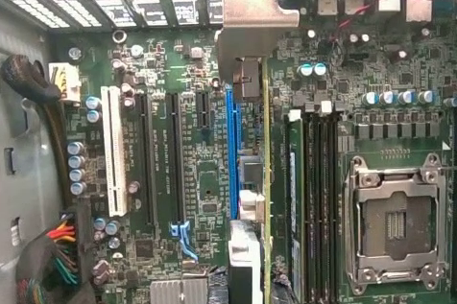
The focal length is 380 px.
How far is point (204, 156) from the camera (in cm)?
26.4
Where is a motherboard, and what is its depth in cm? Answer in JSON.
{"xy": [390, 107], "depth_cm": 26.7}
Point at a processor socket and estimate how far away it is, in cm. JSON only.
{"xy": [393, 207], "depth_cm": 27.2}
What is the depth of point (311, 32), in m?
0.251
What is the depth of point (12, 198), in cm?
20.1
